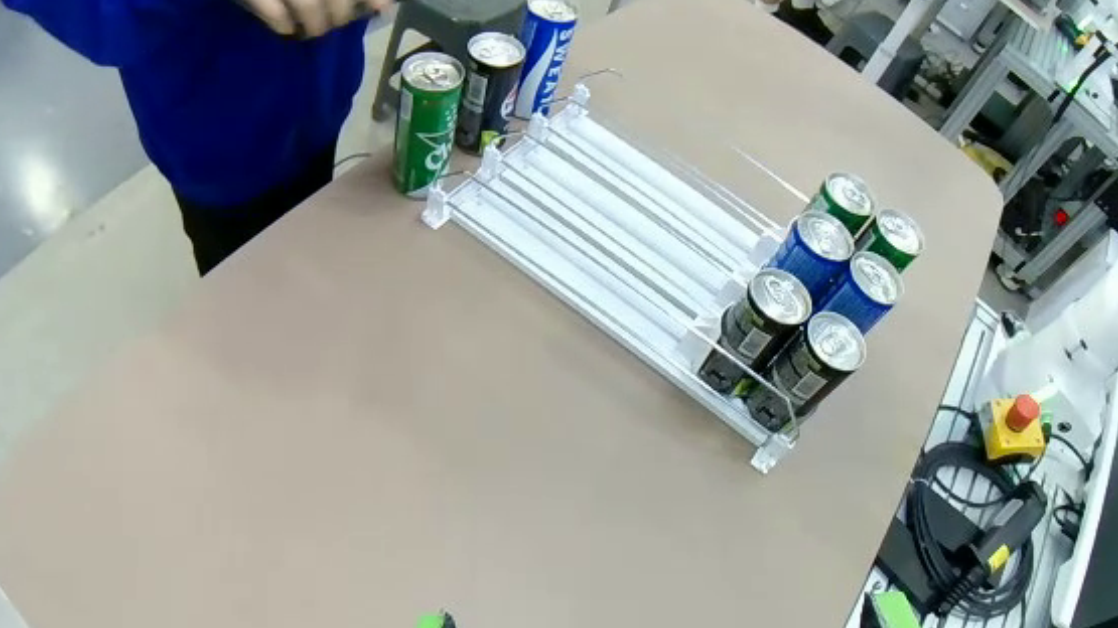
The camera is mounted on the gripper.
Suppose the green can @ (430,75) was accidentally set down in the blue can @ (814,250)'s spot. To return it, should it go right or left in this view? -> left
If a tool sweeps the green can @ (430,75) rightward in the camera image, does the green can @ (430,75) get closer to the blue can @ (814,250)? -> yes
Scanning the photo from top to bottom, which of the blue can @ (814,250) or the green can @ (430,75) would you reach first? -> the green can
